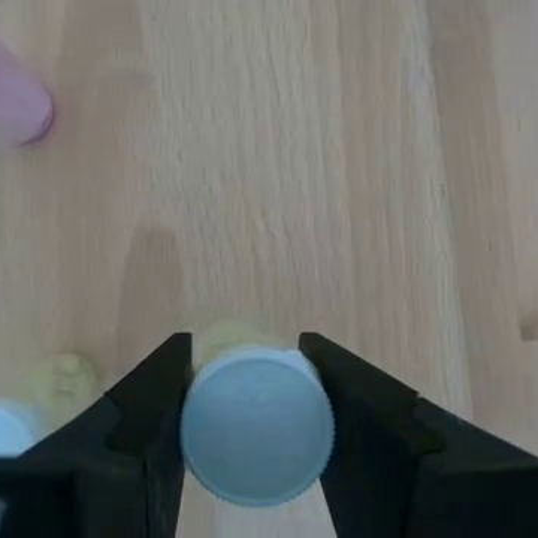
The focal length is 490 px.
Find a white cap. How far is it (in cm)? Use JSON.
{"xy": [256, 416], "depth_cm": 8.0}
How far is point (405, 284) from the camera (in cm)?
16.2
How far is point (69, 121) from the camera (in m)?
0.163
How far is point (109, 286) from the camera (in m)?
0.167
